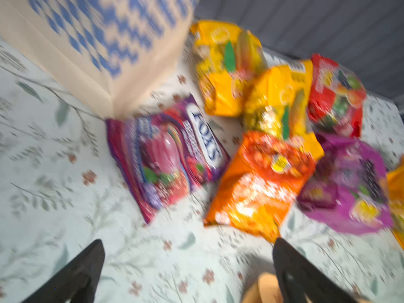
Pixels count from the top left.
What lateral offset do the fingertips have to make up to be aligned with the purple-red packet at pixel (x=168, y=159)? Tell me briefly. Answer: Approximately 2.3 centimetres left.
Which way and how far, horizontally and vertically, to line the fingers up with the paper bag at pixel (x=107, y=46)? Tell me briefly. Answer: Needs 6.1 centimetres left and 9.7 centimetres up to point at the paper bag at pixel (x=107, y=46).
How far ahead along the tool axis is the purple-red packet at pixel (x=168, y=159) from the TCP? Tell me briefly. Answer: 13.1 centimetres ahead.
